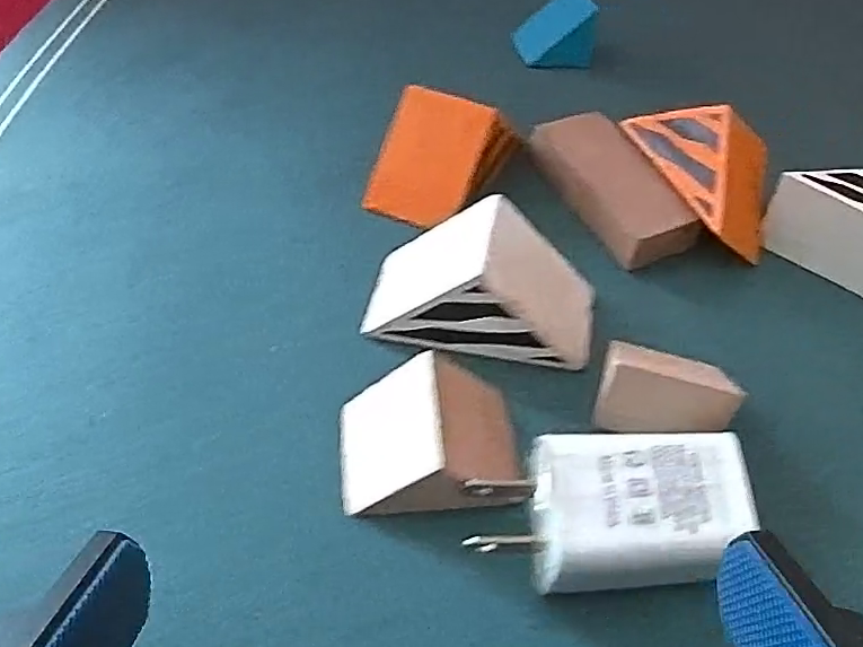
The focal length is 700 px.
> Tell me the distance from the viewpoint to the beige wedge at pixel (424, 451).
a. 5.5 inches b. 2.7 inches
a
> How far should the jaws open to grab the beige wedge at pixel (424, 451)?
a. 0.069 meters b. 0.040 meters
b
